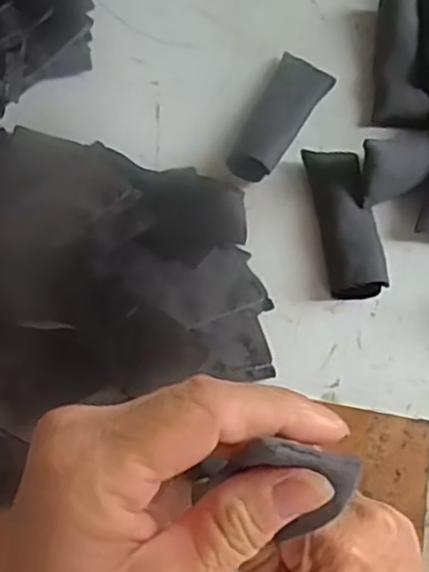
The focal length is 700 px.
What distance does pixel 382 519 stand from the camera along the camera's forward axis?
9.87 inches

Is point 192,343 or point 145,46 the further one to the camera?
point 145,46

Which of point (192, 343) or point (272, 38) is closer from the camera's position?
point (192, 343)

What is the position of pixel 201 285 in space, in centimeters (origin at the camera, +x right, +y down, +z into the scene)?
(-0.8, 0.0, 43.1)

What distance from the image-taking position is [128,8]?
0.539m

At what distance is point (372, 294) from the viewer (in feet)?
1.472

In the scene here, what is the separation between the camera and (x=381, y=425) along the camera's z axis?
41.6cm

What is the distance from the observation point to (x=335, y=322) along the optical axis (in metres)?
0.452

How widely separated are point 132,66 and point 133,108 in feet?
0.116

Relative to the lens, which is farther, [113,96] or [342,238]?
[113,96]

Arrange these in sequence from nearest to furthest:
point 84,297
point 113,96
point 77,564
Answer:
point 77,564 < point 84,297 < point 113,96

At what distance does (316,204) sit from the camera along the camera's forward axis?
1.569ft

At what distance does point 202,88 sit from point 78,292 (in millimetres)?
200

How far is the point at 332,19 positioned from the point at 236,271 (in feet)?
0.769

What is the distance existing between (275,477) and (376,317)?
294 mm

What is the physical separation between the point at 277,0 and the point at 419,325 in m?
0.279

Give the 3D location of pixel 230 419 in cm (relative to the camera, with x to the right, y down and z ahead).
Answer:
(0.4, 3.3, 16.9)

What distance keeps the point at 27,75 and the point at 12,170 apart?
0.242 feet

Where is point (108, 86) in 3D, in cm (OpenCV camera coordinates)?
(-7.6, -14.4, 51.1)

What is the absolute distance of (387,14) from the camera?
1.750 ft

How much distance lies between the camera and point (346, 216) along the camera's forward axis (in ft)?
1.505

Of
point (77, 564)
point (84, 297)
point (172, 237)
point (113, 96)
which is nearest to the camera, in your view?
point (77, 564)

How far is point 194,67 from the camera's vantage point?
526mm
